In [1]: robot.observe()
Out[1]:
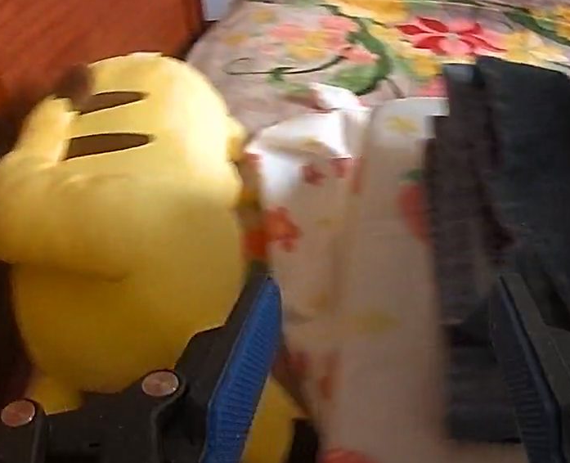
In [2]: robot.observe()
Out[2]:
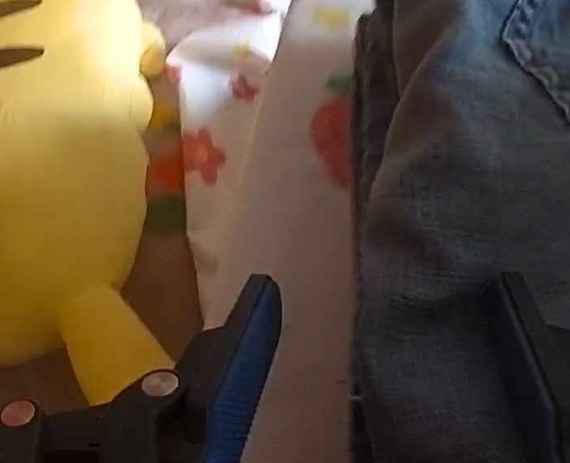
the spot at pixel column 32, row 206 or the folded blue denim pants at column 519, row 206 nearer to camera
the folded blue denim pants at column 519, row 206
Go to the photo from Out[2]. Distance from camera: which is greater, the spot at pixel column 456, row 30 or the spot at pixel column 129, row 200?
the spot at pixel column 129, row 200
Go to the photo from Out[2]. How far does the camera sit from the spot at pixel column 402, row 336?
about 11.1cm
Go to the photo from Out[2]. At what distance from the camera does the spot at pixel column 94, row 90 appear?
about 38.7cm
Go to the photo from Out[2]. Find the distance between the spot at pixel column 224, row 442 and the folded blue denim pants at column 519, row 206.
about 8.8cm
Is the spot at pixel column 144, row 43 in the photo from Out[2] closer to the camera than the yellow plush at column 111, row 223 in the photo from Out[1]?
no
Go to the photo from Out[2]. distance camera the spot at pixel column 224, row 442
about 8.0cm
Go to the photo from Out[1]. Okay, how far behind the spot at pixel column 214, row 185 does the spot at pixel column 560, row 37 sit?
about 49.9cm
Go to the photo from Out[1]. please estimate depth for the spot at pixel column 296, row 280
about 54.4cm
